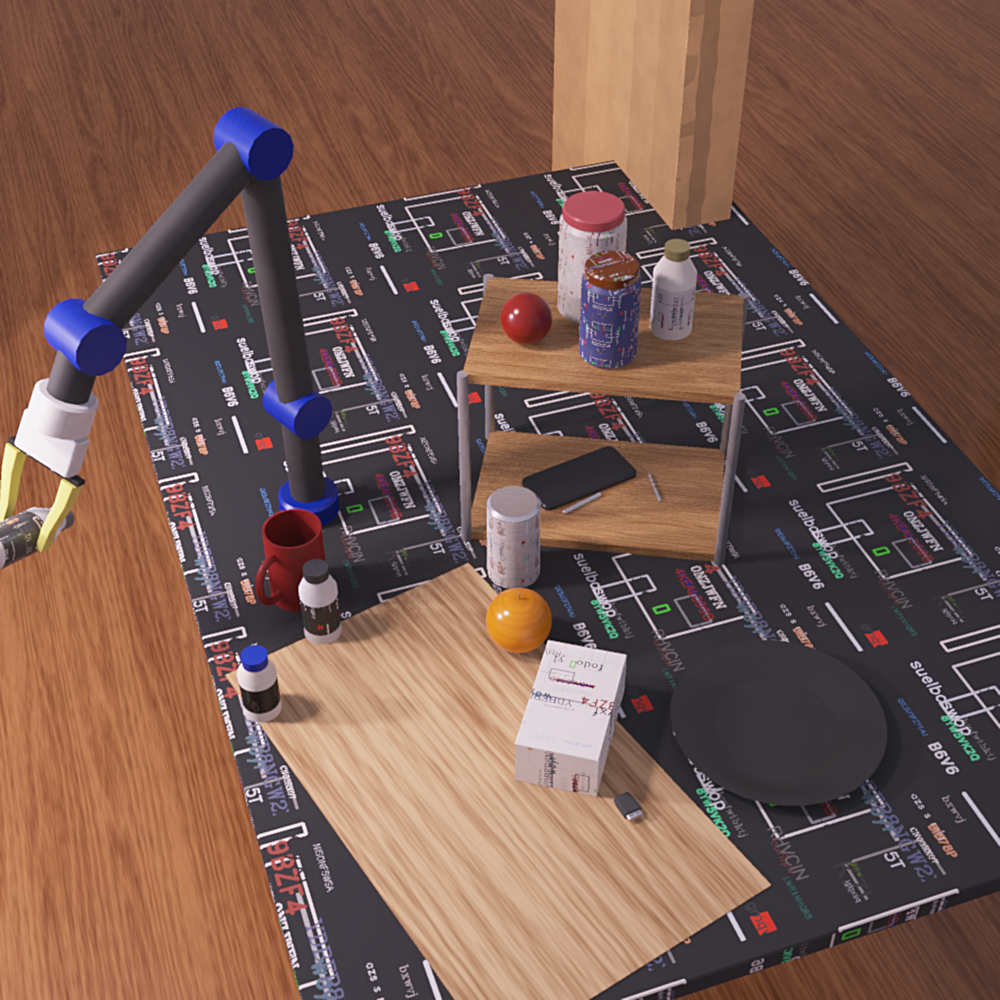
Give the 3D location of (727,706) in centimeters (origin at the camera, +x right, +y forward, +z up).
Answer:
(26.4, 173.9, -23.9)

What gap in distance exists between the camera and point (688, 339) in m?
1.834

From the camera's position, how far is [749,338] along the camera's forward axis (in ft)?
7.527

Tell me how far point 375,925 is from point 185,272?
4.183 ft

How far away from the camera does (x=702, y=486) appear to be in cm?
201.6

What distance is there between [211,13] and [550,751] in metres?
3.777

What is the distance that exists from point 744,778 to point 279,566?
60.5cm

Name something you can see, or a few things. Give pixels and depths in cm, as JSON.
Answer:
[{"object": "jar", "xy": [609, 309], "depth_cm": 172.6}]

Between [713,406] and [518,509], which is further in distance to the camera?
[713,406]

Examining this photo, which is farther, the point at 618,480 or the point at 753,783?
the point at 618,480

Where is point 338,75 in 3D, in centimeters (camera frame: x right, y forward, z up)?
(-47.9, 444.5, 125.8)

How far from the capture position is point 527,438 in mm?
2095

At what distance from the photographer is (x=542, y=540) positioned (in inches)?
76.55

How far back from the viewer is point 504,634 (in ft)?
5.795

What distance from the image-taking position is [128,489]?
3049 mm

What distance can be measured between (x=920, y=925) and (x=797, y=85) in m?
2.812

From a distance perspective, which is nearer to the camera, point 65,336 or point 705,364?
point 65,336

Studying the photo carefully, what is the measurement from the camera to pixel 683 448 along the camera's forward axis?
207.7 centimetres
